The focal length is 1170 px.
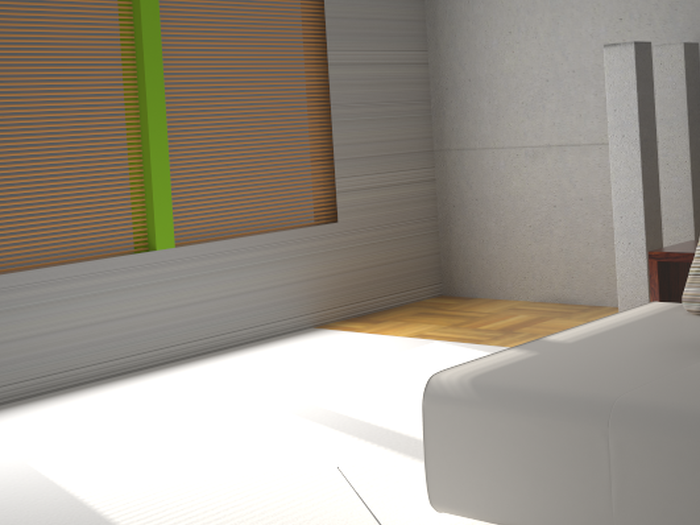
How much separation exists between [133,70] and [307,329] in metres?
2.08

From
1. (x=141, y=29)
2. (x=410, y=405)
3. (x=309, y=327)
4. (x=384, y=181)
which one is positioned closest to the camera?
(x=410, y=405)

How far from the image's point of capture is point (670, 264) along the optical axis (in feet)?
16.2

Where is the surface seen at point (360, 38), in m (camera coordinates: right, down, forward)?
(0.07, -1.56, 8.02)

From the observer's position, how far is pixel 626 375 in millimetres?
3557

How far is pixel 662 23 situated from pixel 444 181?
209cm

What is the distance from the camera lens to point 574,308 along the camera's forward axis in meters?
7.86

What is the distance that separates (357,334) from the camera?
7.44m

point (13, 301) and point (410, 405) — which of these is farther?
point (13, 301)

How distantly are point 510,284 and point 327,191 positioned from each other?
4.92 feet

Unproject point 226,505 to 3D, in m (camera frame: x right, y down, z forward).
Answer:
(-0.44, 0.86, 4.28)

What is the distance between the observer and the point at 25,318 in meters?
6.22

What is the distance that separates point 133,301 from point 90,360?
418 mm

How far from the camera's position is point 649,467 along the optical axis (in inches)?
126

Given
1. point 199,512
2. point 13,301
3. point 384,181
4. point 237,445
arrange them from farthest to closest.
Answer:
1. point 384,181
2. point 13,301
3. point 237,445
4. point 199,512

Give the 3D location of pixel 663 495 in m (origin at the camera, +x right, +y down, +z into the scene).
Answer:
(0.85, 0.62, 3.19)

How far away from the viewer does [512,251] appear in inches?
327

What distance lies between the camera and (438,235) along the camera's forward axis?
8723 mm

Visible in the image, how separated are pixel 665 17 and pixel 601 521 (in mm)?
4695

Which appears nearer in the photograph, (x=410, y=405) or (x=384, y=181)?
(x=410, y=405)

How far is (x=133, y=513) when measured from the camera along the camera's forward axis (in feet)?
14.0

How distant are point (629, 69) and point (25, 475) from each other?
3.79 metres

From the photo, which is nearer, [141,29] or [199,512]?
[199,512]
